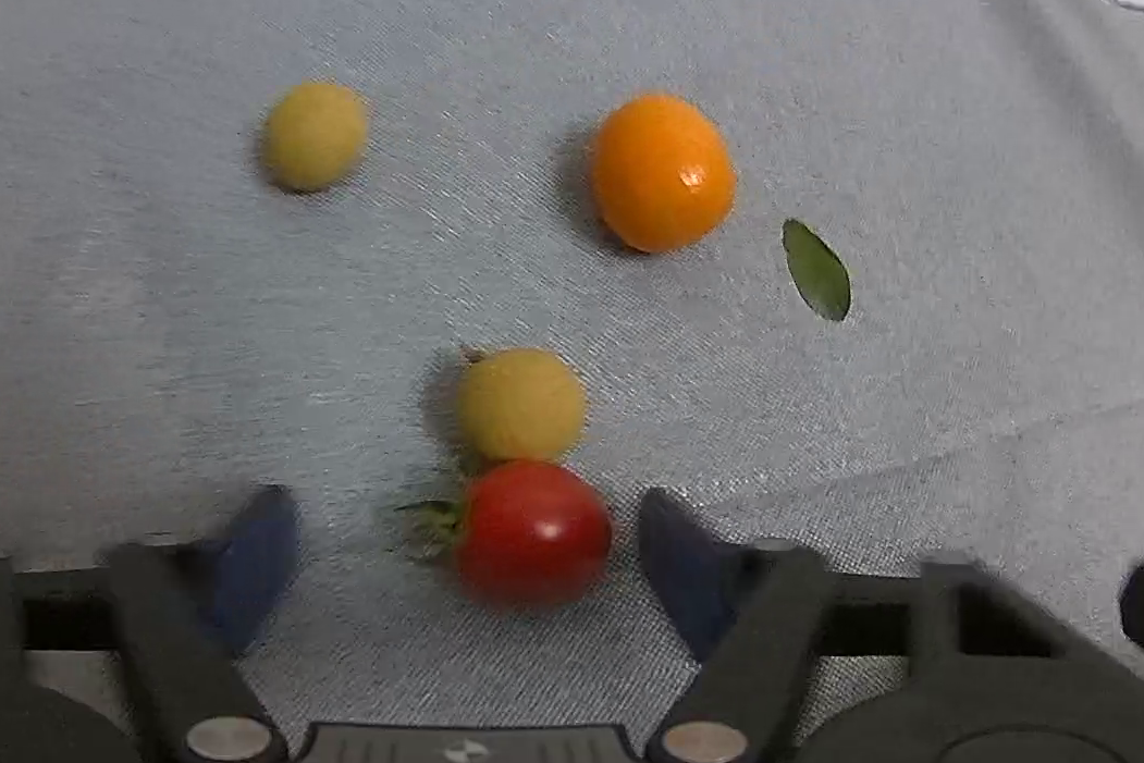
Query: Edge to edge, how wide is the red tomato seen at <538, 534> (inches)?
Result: 1.1
